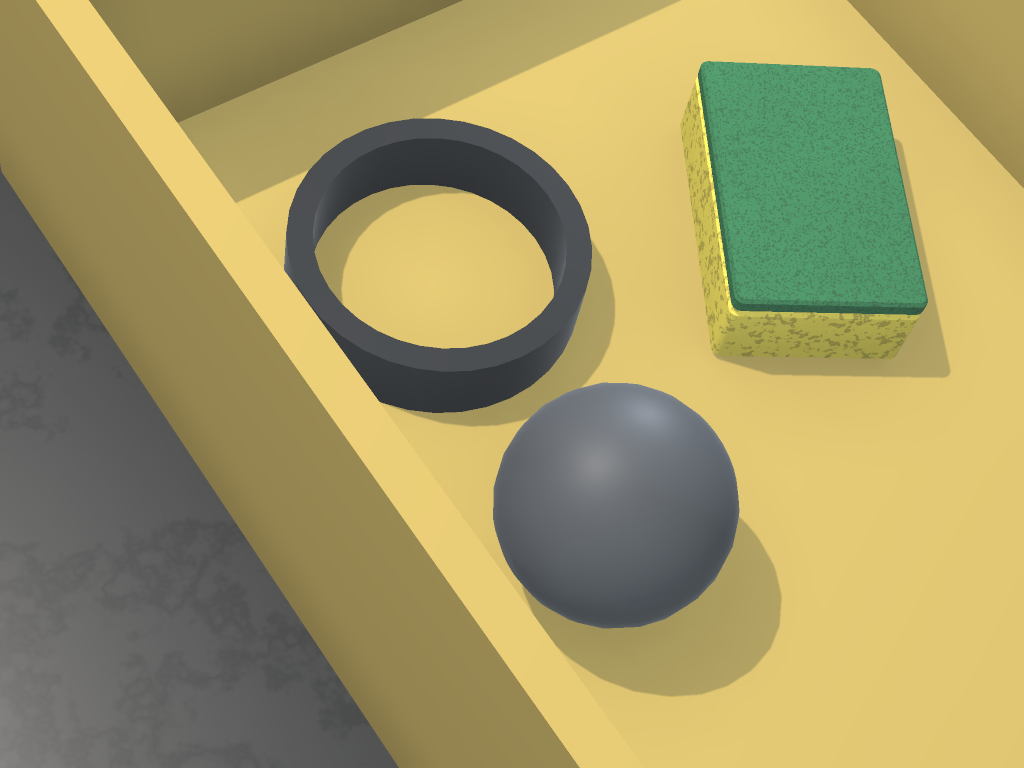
Is the ball located at column 616, row 505 located more distant from the camera compared to the sponge located at column 800, row 212? Return a boolean.
=> false
Estimate how far from the lens the point at column 544, row 409 is. Measure in centimeters. Digits only.
=> 49.3
Report the depth value at the point at column 307, row 379. Measure in centimeters. Digits only.
=> 41.0
Estimate depth: the point at column 406, row 605. Measure in centimeters. Digits only.
=> 42.1
